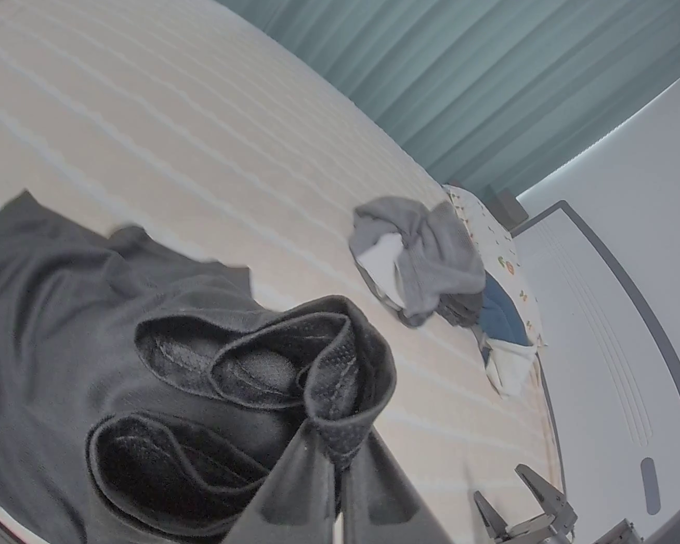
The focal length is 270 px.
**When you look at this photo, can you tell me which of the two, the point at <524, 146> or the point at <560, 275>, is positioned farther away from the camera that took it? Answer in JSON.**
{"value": "point at <524, 146>"}

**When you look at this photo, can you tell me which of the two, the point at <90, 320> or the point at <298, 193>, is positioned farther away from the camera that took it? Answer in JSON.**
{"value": "point at <298, 193>"}

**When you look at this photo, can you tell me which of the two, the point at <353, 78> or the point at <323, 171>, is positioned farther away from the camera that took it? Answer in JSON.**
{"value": "point at <353, 78>"}

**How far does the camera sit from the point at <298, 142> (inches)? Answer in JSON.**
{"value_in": 19.3}

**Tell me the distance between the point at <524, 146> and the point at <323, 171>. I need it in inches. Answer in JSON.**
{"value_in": 56.9}

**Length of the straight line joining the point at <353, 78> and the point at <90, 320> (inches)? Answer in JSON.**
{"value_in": 60.3}

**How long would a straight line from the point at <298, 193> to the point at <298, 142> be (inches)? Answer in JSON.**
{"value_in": 6.4}

